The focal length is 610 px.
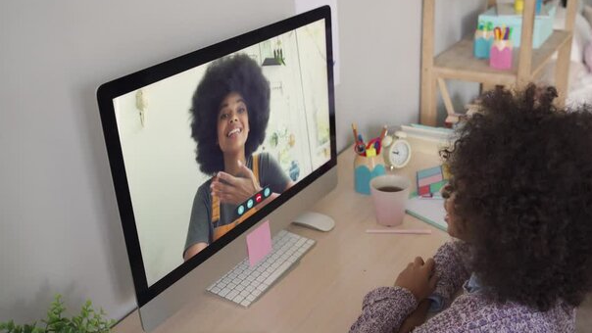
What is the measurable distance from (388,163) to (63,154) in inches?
34.5

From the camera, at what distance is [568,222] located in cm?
77

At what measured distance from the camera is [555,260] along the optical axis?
787 millimetres

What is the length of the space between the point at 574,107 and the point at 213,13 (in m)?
0.64

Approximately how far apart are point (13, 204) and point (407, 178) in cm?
82

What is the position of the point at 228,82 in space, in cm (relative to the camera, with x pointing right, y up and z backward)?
(-11, 14, -100)

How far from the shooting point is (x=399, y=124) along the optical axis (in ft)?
6.23

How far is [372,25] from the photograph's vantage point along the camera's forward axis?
5.47 feet

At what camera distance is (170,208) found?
952mm

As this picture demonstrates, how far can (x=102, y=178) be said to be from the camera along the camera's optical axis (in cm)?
101

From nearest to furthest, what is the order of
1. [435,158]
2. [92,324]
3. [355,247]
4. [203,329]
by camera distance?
[92,324]
[203,329]
[355,247]
[435,158]

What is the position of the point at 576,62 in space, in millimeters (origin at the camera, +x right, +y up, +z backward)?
(1196, 445, -2596)

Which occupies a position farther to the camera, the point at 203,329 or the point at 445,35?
the point at 445,35

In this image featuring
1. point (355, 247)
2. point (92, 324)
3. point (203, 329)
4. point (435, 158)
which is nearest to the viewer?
point (92, 324)

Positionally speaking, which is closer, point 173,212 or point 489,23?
point 173,212

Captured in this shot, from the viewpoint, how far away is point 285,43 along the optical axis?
111cm

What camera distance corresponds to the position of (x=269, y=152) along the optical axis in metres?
1.13

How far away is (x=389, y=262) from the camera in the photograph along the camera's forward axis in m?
1.21

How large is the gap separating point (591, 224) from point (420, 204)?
2.03 feet

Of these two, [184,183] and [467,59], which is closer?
[184,183]

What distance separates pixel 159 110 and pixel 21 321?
0.40 m

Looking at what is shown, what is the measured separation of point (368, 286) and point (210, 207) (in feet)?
1.11

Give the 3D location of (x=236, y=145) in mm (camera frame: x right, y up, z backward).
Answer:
(-102, 36, -1047)
